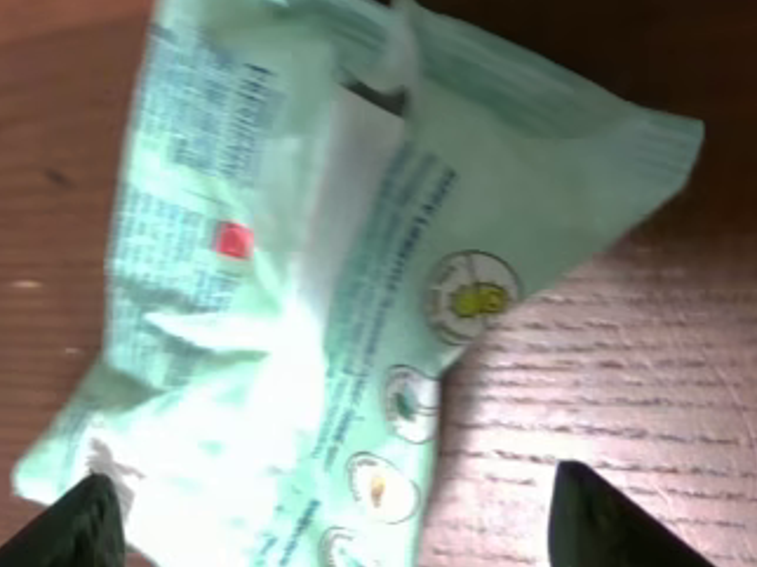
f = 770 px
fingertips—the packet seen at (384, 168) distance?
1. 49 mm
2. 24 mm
1
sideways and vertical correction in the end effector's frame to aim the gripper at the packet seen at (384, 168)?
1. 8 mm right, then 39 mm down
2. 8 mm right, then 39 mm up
2
